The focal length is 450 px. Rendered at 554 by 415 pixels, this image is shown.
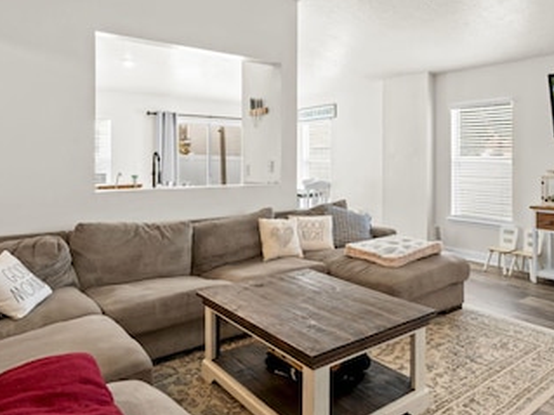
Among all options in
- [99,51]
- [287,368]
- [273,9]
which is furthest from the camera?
[99,51]

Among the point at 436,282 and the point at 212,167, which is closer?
the point at 436,282

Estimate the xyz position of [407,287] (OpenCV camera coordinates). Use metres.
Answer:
(0.97, 0.57, 3.19)

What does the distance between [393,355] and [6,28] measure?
3.20 meters

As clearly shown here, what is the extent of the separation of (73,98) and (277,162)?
5.54 feet

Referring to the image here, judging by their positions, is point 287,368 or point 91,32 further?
point 91,32

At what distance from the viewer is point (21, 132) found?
129 inches

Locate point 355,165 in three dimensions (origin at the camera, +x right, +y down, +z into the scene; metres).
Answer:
(1.30, -0.68, 7.03)

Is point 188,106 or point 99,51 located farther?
point 188,106

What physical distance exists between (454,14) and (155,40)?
99.3 inches

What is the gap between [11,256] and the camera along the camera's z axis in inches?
119

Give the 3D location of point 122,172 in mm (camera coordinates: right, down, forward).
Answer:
(-2414, -641, 8138)

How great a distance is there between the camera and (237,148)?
8.92 m

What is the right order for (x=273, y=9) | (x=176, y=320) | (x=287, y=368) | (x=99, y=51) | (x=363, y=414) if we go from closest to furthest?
(x=363, y=414) → (x=287, y=368) → (x=176, y=320) → (x=273, y=9) → (x=99, y=51)

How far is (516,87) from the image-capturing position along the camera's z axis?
4563mm

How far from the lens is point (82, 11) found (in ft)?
11.0

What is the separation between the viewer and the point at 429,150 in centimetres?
562

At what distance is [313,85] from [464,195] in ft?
10.4

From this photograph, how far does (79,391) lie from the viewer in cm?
159

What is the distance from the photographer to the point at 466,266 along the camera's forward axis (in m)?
3.53

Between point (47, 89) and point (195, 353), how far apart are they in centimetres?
199

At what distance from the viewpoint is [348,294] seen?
261 centimetres

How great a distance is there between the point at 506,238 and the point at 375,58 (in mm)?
2662
